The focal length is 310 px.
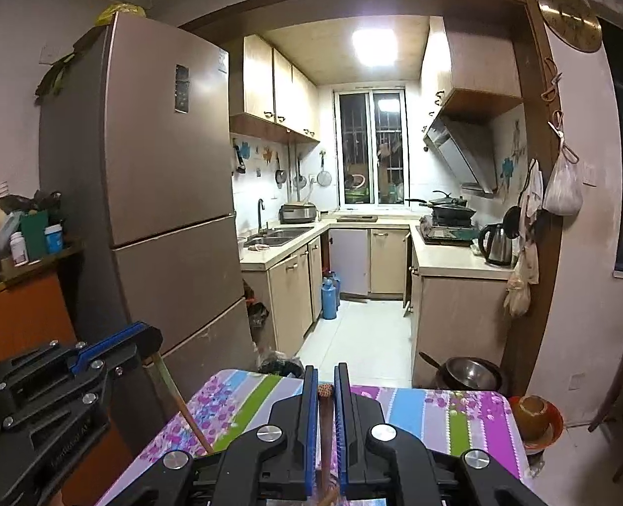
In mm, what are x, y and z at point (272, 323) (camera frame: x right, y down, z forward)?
(-229, 399, 1719)

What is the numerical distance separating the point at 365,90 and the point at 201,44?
2568mm

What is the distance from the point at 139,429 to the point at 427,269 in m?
1.45

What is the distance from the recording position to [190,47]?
0.82 m

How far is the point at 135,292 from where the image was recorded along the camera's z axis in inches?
28.89

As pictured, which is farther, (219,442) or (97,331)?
(97,331)

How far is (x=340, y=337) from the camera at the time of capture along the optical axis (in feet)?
7.73

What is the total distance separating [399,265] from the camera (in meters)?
2.81

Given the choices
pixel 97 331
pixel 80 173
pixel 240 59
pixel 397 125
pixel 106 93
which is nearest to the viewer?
pixel 106 93

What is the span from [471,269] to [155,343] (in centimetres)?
145.1

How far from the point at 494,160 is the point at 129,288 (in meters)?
2.08

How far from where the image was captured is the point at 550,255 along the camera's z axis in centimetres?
97.4

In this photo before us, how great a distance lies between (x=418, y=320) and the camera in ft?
4.94

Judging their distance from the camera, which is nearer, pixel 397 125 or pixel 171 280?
pixel 171 280

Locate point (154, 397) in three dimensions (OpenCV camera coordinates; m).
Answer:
(-0.500, 0.431, 0.788)

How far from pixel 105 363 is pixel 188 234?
33.85 inches

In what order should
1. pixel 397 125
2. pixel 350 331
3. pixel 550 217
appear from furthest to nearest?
pixel 397 125 > pixel 350 331 > pixel 550 217

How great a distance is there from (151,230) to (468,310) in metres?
1.42

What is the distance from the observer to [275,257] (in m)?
1.78

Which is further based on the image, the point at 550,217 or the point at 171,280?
the point at 550,217

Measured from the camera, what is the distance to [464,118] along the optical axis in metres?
1.71

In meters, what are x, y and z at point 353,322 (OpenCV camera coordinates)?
(0.371, 0.603, 2.606)

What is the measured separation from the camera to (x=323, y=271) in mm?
2951
